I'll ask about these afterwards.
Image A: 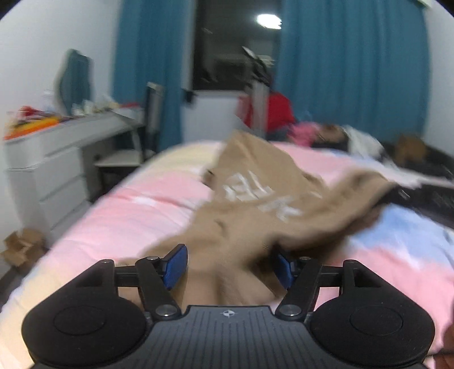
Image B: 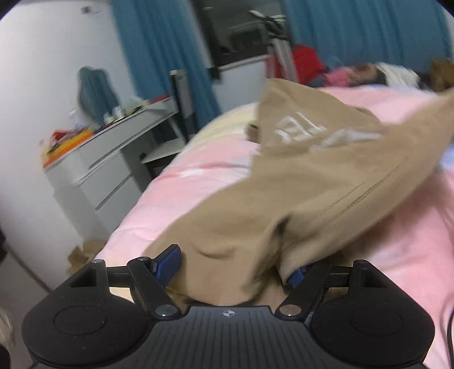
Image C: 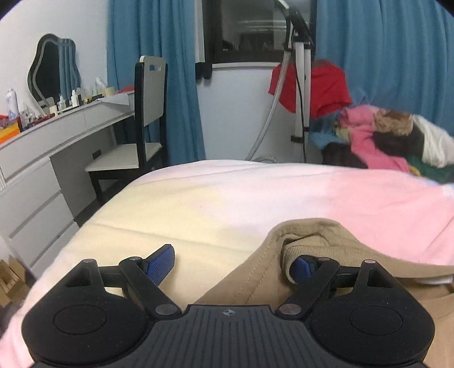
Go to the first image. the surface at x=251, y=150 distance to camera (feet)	1.3
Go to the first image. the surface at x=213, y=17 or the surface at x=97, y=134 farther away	surface at x=213, y=17
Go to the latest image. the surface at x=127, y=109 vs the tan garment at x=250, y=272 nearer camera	tan garment at x=250, y=272
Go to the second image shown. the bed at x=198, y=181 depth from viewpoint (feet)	1.1
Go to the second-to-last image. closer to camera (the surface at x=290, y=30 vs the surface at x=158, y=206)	surface at x=158, y=206
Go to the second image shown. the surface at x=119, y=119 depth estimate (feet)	4.4
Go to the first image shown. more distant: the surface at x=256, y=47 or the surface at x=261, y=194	surface at x=256, y=47
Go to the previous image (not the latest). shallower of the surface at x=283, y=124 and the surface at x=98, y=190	surface at x=283, y=124
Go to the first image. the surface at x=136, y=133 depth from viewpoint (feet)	5.3
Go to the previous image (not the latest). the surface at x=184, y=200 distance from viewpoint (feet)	1.0
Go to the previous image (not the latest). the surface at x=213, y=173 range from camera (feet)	1.2
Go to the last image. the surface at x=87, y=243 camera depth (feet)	0.5
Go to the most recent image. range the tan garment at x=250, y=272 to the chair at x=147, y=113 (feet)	3.2
